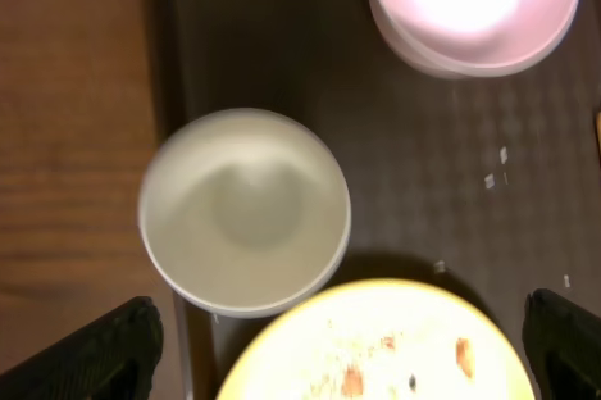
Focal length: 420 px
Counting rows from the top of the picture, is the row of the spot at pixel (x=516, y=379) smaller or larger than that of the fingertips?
larger

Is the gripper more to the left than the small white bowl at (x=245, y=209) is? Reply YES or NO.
NO

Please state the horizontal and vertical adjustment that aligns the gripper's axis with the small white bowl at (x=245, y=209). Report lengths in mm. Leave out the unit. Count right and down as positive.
[-49, 49]

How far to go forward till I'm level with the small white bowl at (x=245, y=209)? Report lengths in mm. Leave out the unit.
126

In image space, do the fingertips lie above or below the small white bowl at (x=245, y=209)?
below

